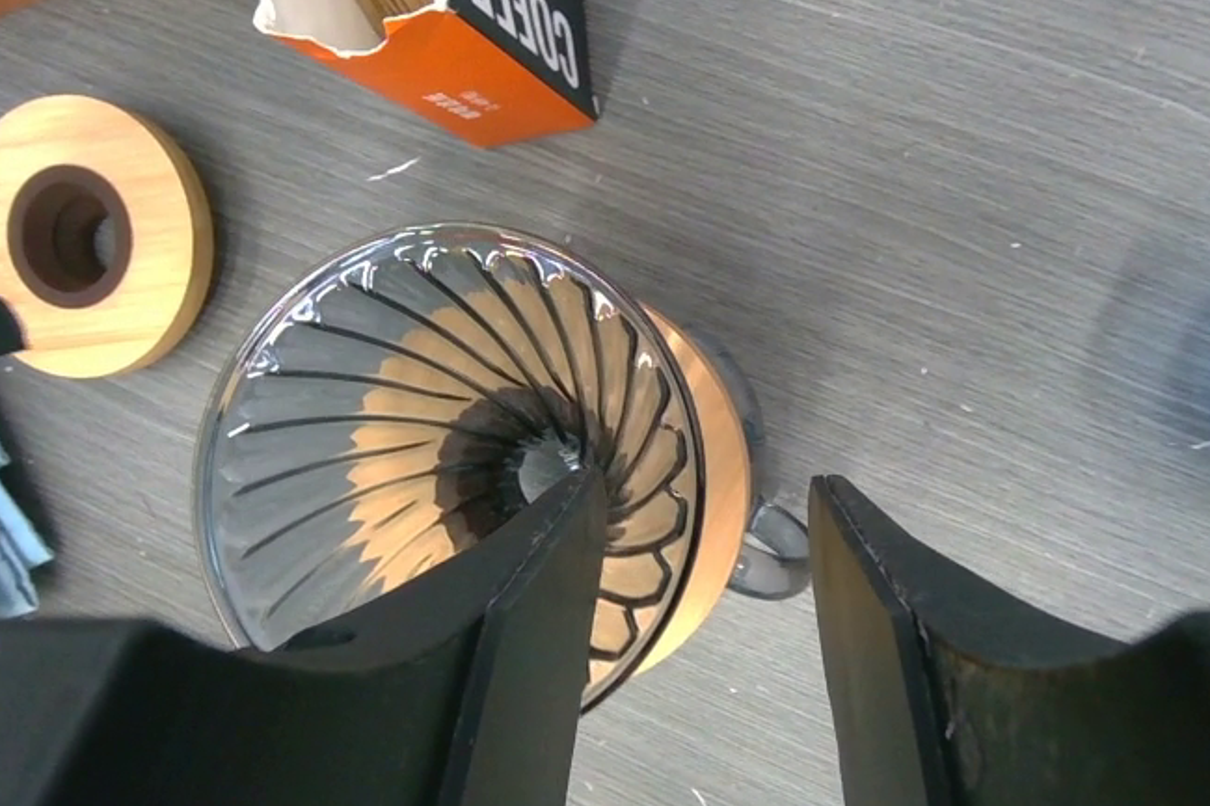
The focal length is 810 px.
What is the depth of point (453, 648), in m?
0.07
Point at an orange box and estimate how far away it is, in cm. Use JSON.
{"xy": [479, 58], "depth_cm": 23.3}
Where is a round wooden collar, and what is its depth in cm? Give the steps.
Location: (84, 220)
Endpoints: (1, 120), (170, 347)
Span in pixels = sqrt((170 - 1)^2 + (347 - 120)^2) = 283 px
True span: about 12.2 cm
Distance = focal length * true span / span in pixels = 810 * 12.2 / 283 = 34.9 cm
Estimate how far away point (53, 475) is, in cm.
38.2
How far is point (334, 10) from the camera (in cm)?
21.1
